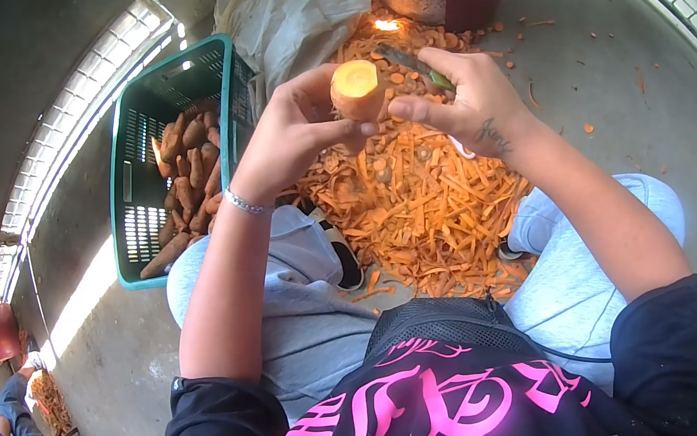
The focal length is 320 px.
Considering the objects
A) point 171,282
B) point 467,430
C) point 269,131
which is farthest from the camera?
point 171,282

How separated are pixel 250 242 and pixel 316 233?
379mm

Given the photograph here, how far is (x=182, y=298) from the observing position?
0.34m

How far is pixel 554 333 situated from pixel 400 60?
1.154ft

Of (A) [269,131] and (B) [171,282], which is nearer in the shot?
(A) [269,131]

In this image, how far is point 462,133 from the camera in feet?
0.75

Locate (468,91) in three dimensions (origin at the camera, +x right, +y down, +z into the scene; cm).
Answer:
(9.1, -10.1, 22.6)

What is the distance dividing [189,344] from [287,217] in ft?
1.20

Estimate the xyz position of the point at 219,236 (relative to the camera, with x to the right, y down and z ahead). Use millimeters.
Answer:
(-113, 15, 265)

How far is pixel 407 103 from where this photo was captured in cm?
21.9

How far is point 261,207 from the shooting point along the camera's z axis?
0.879 ft

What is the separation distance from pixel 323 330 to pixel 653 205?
43.5cm

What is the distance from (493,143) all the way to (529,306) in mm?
253

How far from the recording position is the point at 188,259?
36.2 cm

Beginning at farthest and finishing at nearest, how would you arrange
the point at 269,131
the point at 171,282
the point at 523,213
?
the point at 523,213
the point at 171,282
the point at 269,131

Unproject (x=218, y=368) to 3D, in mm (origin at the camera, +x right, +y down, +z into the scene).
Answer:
(-132, 141, 269)

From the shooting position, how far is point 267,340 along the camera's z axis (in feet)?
1.16

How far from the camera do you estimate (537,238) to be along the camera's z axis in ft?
1.76

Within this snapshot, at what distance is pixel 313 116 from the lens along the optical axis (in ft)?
0.96

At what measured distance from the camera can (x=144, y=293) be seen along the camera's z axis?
90.0 centimetres

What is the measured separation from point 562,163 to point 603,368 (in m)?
0.27

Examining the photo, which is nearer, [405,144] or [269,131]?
[269,131]
